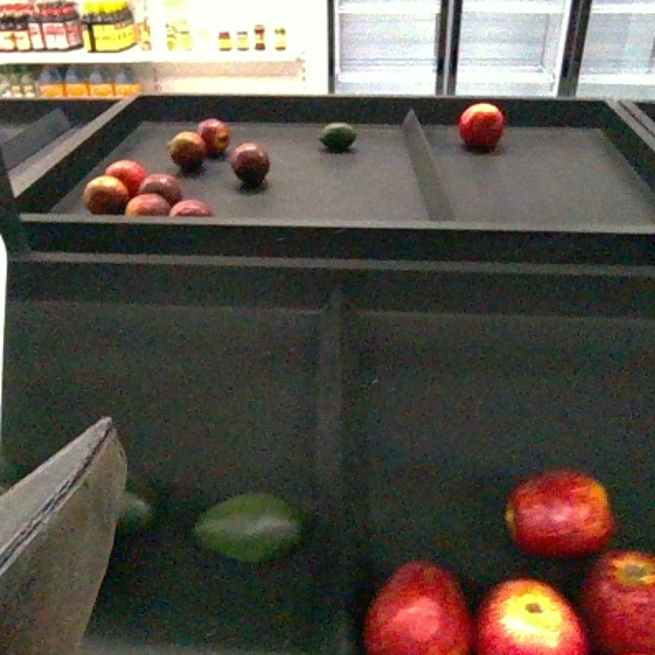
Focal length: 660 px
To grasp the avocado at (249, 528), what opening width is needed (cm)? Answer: 8.3 cm.
